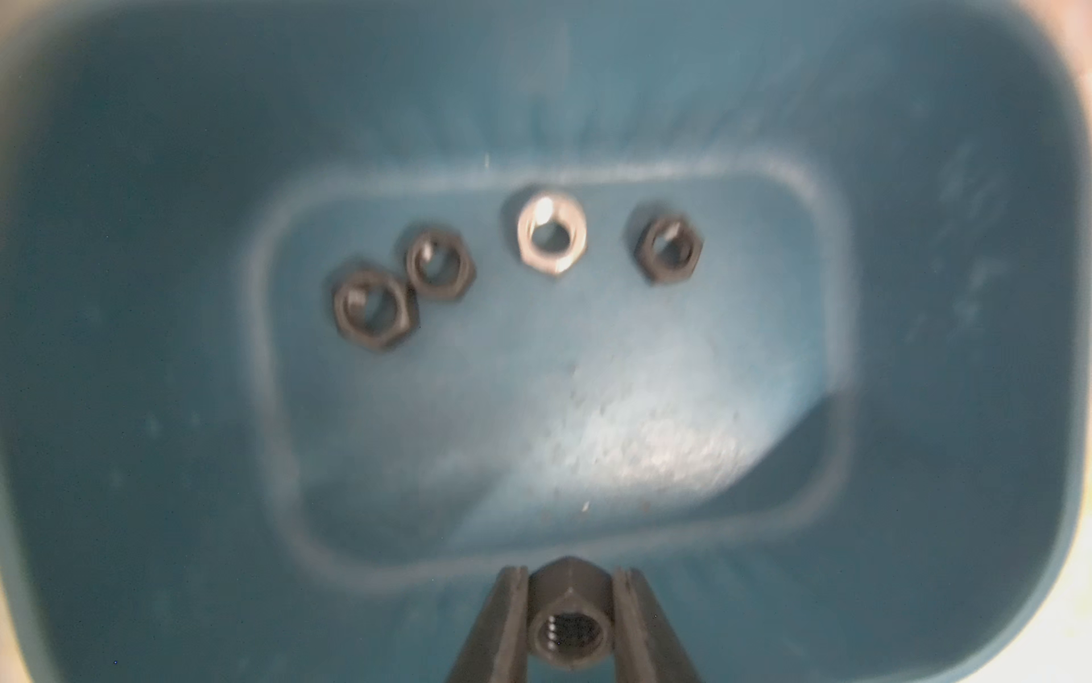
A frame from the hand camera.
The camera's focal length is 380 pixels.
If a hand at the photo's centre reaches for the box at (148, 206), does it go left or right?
Left
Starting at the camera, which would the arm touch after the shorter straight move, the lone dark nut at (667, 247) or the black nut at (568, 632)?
The black nut
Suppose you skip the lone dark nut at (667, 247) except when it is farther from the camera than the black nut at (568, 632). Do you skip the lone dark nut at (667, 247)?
No
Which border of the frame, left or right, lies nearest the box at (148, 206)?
Left
